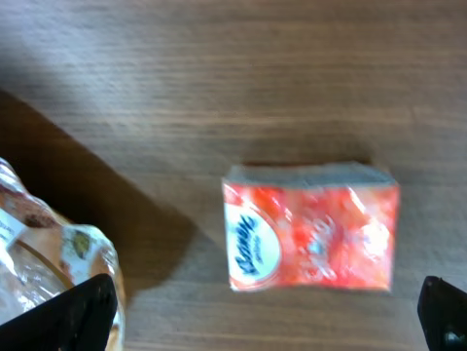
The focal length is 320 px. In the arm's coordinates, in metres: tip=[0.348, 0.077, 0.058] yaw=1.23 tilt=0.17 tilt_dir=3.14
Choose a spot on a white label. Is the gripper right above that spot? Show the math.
White label: at (254, 249)
Spot straight below the gripper: (272, 236)
Gap right in the picture ≈ -0.008 m
Gap up in the picture ≈ -0.006 m
Picture right, in the arm's axes = (cos(yaw), sin(yaw)) = (cos(1.23), sin(1.23)) = (0.334, 0.942)
Picture up, in the arm's axes = (-sin(yaw), cos(yaw)) = (-0.942, 0.334)
Move = gap right × picture right + gap up × picture up = -0.008 × (0.334, 0.942) + (-0.006) × (-0.942, 0.334) = (0.003, -0.010) m
Goal = tip + move = (0.348, 0.077) + (0.003, -0.010) = (0.351, 0.067) m
Length of the move = √(0.003² + (-0.010)²) = 0.010 m
Lined up (within 0.02 m)? 0.010 < 0.02, so yes
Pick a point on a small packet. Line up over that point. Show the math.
Small packet: at (310, 214)
Spot straight below the gripper: (272, 236)
Gap right in the picture ≈ 0.015 m
Gap up in the picture ≈ 0.011 m
Picture right, in the arm's axes = (cos(yaw), sin(yaw)) = (cos(1.23), sin(1.23)) = (0.334, 0.942)
Picture up, in the arm's axes = (-sin(yaw), cos(yaw)) = (-0.942, 0.334)
Move = gap right × picture right + gap up × picture up = 0.015 × (0.334, 0.942) + 0.011 × (-0.942, 0.334) = (-0.005, 0.018) m
Goal = tip + move = (0.348, 0.077) + (-0.005, 0.018) = (0.343, 0.095) m
Length of the move = √((-0.005)² + 0.018²) = 0.019 m
Already lined up (within 0.02 m)? 0.019 < 0.02, so yes
